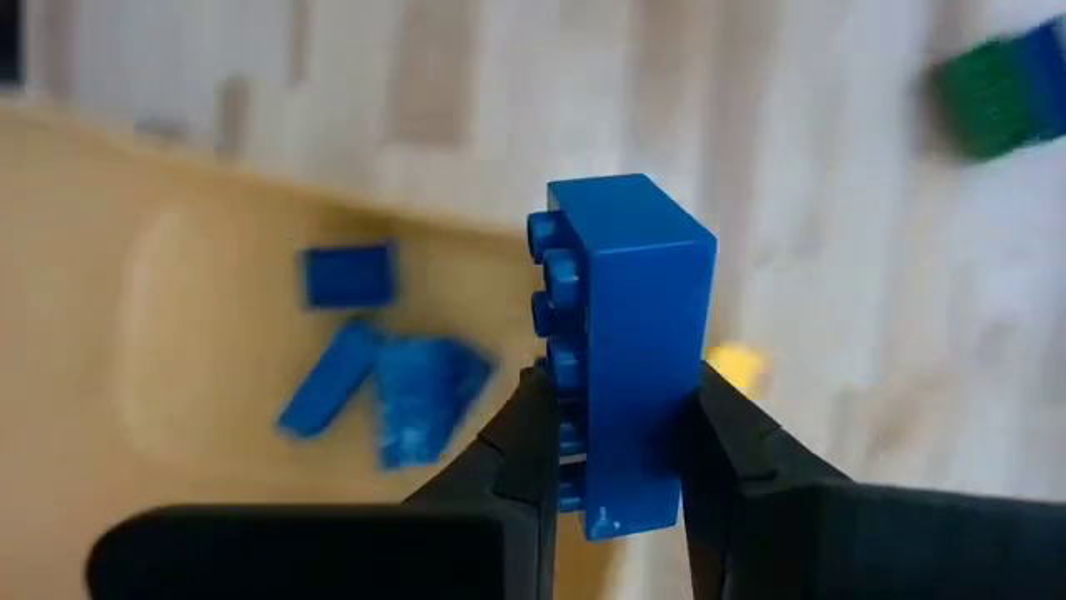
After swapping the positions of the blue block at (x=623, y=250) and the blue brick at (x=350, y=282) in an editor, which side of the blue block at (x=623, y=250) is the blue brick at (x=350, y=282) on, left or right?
right
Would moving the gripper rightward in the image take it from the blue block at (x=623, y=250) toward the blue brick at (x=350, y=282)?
no
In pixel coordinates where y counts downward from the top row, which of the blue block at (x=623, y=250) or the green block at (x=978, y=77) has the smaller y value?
the green block
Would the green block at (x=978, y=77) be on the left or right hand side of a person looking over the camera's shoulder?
right
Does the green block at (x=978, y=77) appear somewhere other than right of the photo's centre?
no
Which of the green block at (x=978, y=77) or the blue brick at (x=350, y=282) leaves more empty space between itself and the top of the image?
the blue brick
